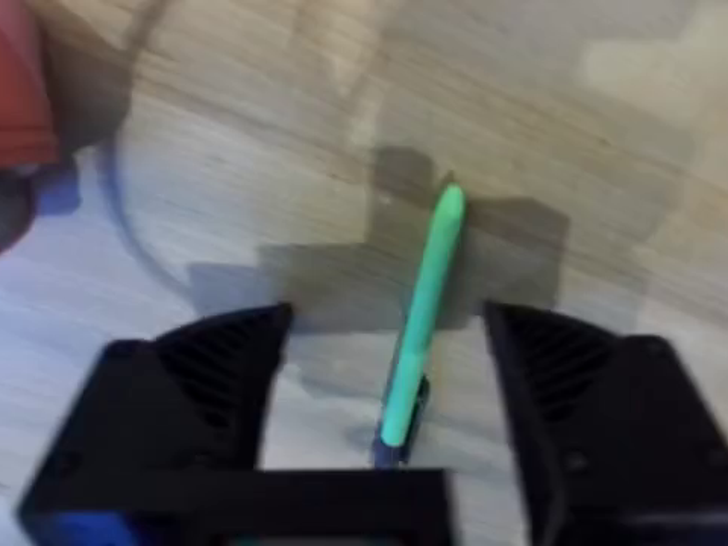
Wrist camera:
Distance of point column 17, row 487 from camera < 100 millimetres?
No.
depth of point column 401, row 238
From the look of it, point column 401, row 238 is 194 millimetres from the camera.
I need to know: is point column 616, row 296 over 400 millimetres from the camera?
No.
